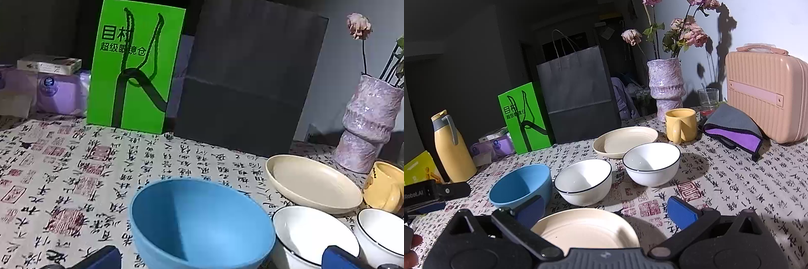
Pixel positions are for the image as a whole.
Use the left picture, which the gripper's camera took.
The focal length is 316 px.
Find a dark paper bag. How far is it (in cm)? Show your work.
Pixel: (249, 72)
Opposite edges: (189, 59), (308, 91)
Apparent size = sqrt((308 - 189)^2 + (91 - 59)^2) = 123 px
True size: about 26.6 cm
Depth = focal length * true size / apparent size = 316 * 26.6 / 123 = 68.3 cm
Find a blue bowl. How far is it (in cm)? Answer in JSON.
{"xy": [200, 234], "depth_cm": 39.7}
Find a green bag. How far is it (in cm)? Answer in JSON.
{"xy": [135, 67], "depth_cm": 62.9}
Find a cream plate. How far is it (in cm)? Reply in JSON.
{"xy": [312, 183], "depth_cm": 64.7}
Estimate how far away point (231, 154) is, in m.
0.69
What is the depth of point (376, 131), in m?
0.73
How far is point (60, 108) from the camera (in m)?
0.66
